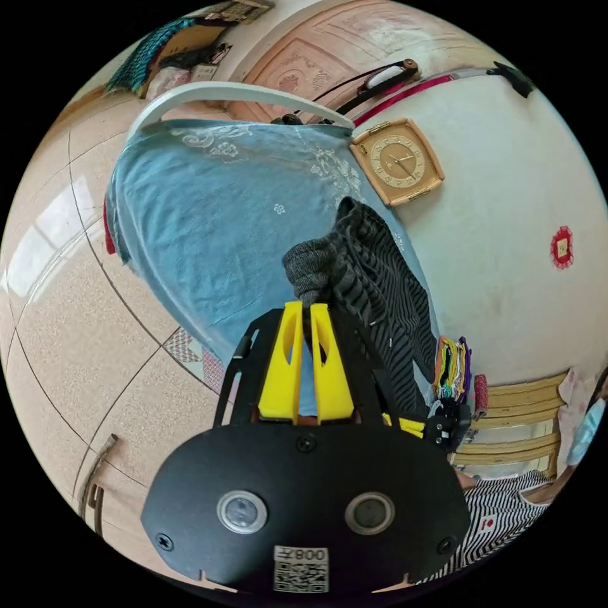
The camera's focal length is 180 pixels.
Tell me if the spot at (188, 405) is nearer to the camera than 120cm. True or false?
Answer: True
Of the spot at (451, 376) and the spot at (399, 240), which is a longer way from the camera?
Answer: spot at (451, 376)
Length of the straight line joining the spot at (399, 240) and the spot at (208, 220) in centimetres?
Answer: 79.3
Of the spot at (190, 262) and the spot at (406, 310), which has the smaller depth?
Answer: spot at (190, 262)
